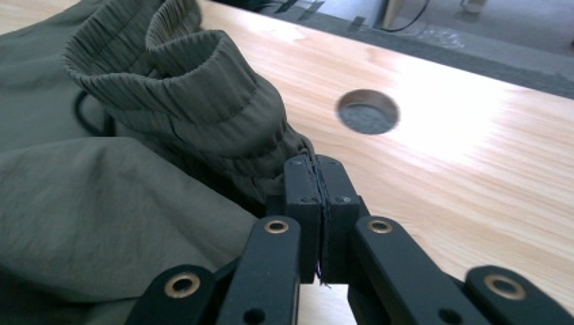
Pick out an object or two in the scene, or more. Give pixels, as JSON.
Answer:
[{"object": "ribbed elastic waistband", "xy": [203, 102]}]

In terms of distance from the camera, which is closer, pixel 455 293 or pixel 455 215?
pixel 455 293

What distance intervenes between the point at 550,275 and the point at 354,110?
159 millimetres

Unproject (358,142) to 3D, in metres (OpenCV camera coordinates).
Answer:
(0.053, -0.014, 0.218)

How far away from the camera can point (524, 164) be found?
20.3cm

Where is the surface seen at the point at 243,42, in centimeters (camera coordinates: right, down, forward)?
(-4.4, -12.0, 29.5)

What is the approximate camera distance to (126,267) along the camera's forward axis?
0.136m

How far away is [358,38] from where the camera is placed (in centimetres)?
138.7

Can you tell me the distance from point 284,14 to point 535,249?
1.592 meters

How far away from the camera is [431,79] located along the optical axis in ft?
0.839

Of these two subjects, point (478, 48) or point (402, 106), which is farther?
point (478, 48)

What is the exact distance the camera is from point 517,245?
17.3cm

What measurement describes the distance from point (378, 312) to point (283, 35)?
28.6 centimetres

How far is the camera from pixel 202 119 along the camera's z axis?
0.440 ft

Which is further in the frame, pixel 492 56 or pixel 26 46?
pixel 492 56

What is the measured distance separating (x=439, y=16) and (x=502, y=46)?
327mm

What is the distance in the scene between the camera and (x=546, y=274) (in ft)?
0.536

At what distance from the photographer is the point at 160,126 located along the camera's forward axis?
0.461ft
